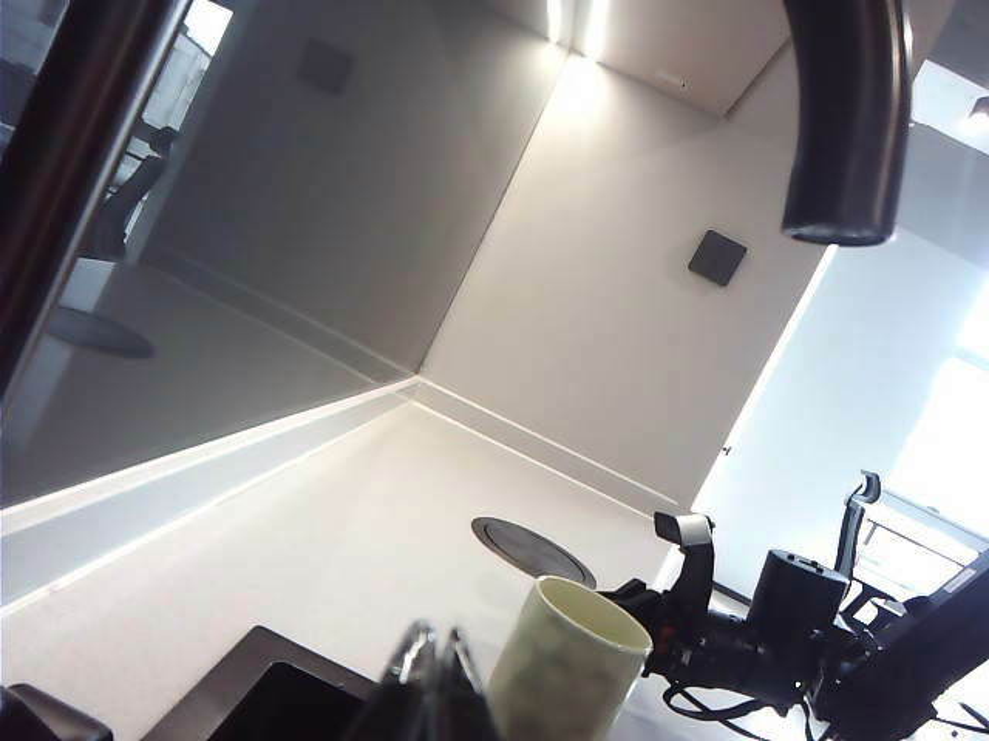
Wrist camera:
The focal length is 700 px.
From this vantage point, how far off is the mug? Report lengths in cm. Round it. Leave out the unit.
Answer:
43
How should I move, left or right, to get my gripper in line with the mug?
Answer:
right
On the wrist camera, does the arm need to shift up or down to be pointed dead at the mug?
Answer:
down
